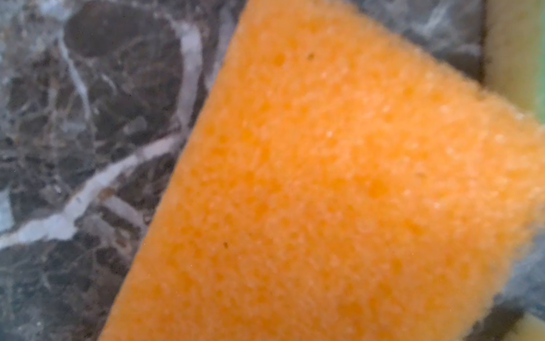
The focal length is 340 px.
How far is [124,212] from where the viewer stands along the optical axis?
0.083m

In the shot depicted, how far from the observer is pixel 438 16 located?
3.54 inches

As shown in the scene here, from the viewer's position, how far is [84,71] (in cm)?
7.9

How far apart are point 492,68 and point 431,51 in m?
0.013

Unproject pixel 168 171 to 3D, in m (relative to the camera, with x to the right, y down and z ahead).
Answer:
(-0.027, 0.000, 0.084)

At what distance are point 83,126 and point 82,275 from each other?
0.123 feet

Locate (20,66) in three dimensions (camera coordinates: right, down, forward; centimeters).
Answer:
(-6.2, -2.4, 7.6)

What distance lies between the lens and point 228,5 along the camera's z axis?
83 millimetres

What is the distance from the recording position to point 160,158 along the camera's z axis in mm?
83

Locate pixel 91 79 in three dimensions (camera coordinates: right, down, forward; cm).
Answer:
(-4.5, -2.1, 7.9)

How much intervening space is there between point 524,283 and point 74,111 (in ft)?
0.404

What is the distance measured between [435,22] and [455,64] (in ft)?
0.033

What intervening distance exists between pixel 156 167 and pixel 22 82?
0.039 metres

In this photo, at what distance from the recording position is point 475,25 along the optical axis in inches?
3.59

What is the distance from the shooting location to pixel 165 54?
0.082 meters

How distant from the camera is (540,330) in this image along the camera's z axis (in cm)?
9.5

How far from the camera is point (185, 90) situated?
8.3 centimetres
